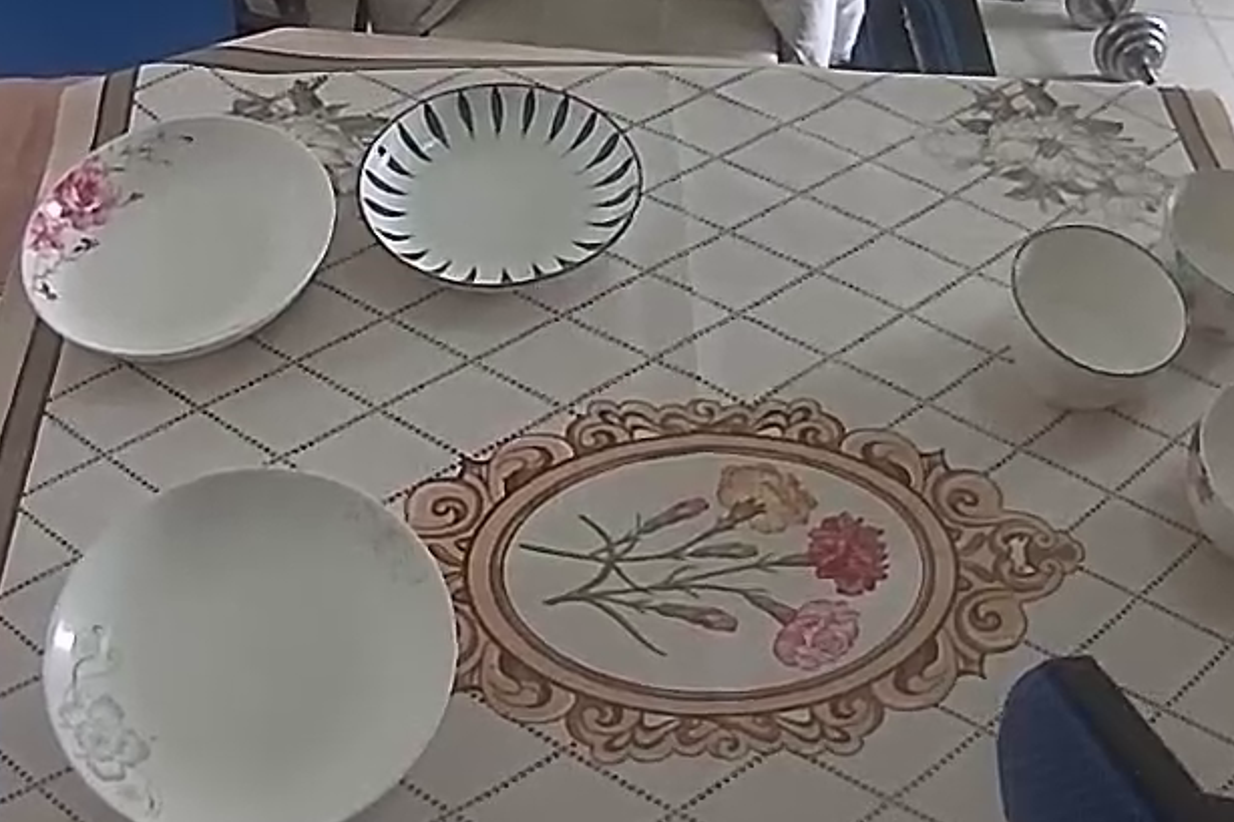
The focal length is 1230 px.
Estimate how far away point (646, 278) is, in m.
0.762
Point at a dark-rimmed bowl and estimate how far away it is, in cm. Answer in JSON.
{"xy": [1100, 312], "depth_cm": 69.0}
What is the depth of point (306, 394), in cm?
71.6
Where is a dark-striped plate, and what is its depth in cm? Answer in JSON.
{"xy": [501, 181], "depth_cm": 82.0}
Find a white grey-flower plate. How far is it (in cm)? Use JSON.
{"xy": [252, 656], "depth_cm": 60.0}
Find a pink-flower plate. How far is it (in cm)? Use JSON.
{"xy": [181, 236], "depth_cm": 80.4}
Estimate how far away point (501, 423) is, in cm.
69.8
